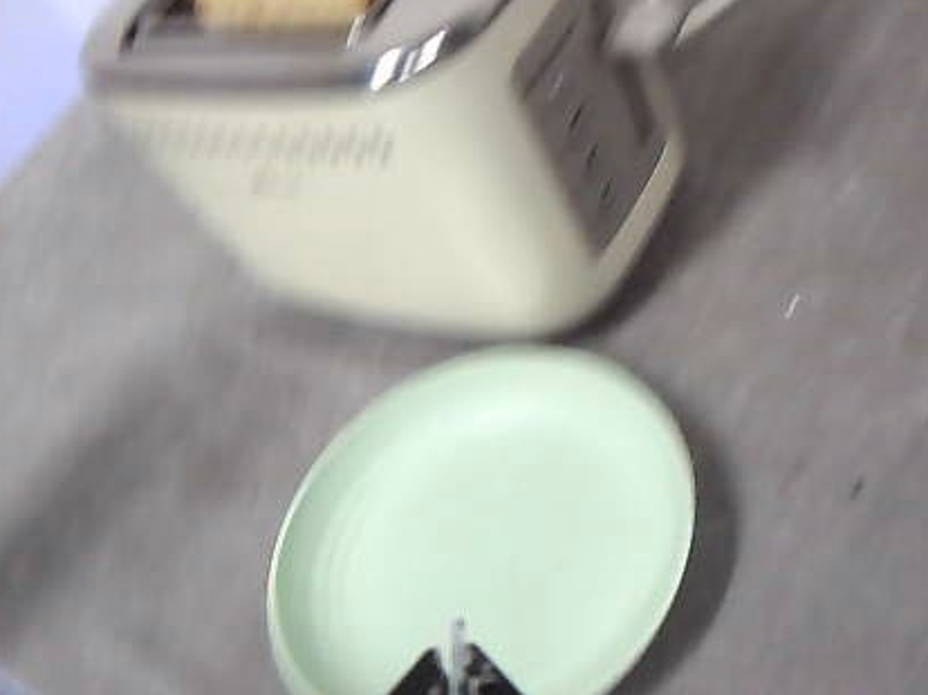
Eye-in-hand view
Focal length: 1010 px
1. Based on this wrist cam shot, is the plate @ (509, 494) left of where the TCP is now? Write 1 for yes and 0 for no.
0
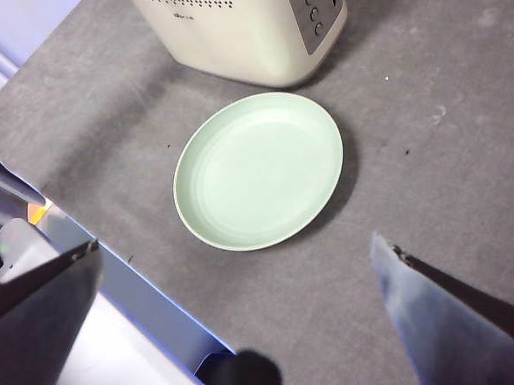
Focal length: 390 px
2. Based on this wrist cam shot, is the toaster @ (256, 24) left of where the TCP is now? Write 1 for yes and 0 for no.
0
